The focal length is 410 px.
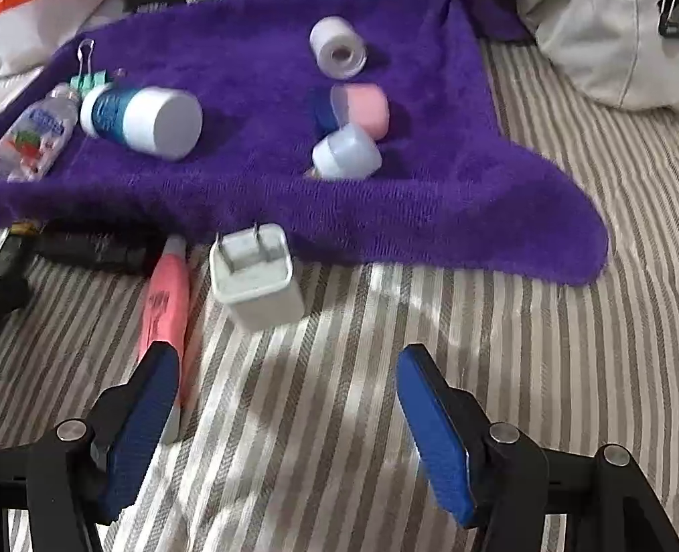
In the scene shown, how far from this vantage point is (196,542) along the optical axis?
0.107 m

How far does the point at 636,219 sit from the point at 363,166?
13.5 centimetres

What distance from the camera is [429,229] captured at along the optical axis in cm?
13.5

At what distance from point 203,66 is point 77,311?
19.2 cm

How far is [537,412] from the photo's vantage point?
0.122 metres

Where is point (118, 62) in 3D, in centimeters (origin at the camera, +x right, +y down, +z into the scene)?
(-18.1, -17.7, 27.4)

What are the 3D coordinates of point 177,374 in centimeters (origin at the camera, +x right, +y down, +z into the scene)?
(-4.5, 2.9, 10.9)

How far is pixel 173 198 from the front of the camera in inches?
5.70

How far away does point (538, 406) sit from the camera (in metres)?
0.123

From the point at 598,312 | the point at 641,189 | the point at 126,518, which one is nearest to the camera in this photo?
the point at 126,518

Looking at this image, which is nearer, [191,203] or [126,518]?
[126,518]

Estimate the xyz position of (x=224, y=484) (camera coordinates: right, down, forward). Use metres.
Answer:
(-0.035, 0.069, 0.118)

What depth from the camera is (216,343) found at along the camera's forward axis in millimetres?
147

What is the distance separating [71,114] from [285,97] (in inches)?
5.99

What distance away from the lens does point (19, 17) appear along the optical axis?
262 millimetres

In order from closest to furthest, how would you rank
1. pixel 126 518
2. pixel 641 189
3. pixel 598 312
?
pixel 126 518 < pixel 598 312 < pixel 641 189

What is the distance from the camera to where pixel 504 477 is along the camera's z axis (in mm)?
67

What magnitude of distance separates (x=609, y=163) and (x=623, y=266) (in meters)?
0.065

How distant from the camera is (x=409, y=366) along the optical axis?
109mm

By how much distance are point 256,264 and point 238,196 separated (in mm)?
26

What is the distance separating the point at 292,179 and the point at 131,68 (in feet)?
0.791

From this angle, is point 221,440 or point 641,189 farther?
point 641,189
